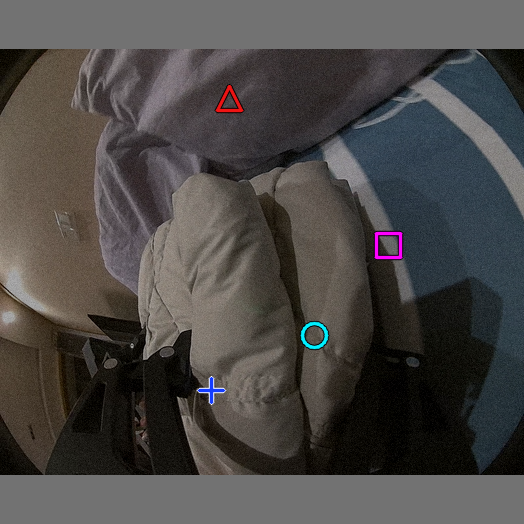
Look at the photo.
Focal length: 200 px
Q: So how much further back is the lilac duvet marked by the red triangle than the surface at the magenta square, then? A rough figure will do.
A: About 26 mm.
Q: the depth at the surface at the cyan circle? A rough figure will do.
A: About 73 mm.
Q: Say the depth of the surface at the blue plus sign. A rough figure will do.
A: About 69 mm.
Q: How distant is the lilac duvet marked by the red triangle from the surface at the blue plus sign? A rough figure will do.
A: About 224 mm.
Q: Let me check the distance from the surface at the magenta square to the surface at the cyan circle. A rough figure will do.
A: About 90 mm.
